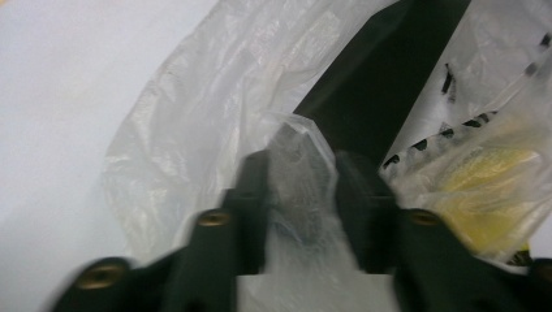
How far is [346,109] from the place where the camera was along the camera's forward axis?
14.4 centimetres

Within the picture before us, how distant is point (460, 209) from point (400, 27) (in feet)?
0.376

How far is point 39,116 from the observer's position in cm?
20.8

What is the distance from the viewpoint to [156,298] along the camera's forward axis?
6.2 centimetres

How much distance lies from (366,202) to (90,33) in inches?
11.23

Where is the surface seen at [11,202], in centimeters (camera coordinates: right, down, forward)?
(-16.8, 2.9, 17.8)

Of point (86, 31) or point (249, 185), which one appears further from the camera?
point (86, 31)

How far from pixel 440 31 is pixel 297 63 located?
0.098 metres

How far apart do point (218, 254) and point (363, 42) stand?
15.8cm

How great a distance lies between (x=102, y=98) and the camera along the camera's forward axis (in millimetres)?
215

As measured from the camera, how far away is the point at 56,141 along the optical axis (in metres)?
0.198

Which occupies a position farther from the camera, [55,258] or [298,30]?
[298,30]

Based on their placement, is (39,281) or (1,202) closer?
(39,281)

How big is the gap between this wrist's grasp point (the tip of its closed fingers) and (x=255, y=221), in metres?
0.043

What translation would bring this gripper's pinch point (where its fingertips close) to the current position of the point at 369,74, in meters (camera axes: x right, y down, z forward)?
(0.043, -0.054, 0.047)

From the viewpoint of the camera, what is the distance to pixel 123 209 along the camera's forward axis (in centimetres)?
17.4

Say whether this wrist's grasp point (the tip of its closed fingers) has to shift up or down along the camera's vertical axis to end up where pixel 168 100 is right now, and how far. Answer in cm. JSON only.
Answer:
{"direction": "up", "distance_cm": 4.9}

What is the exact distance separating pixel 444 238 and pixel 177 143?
17.1cm

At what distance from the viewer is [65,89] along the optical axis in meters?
0.220

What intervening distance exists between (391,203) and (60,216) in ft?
0.634

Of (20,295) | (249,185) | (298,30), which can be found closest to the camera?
(249,185)

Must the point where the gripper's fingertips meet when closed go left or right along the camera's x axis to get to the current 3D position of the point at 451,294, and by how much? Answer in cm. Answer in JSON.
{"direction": "right", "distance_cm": 2.0}

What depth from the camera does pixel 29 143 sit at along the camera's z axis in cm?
19.8

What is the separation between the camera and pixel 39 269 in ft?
0.523

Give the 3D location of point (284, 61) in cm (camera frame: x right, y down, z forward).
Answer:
(0.6, -7.5, 22.3)

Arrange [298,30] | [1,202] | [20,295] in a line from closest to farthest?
[20,295] → [1,202] → [298,30]

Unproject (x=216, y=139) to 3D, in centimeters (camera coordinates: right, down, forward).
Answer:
(-4.0, -1.1, 19.2)
